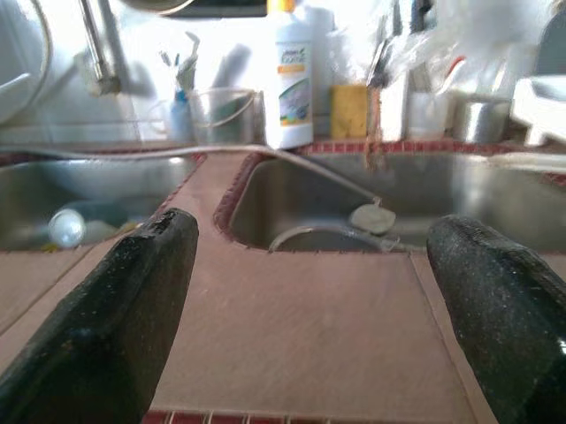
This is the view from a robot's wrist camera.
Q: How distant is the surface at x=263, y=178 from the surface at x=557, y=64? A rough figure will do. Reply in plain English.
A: A straight line from the surface at x=557, y=64 to the surface at x=263, y=178 would be 0.47 m long.
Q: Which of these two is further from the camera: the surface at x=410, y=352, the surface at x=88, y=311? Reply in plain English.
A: Of the surface at x=410, y=352 and the surface at x=88, y=311, the one sitting further away is the surface at x=410, y=352.
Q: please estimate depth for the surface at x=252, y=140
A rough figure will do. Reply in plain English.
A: The surface at x=252, y=140 is at a depth of 0.59 m.
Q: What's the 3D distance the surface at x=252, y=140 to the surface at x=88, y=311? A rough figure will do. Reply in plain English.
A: The actual distance between the surface at x=252, y=140 and the surface at x=88, y=311 is close to 0.54 m.
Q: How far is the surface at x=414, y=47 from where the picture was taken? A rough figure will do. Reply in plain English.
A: The photo places the surface at x=414, y=47 at a depth of 0.48 m.
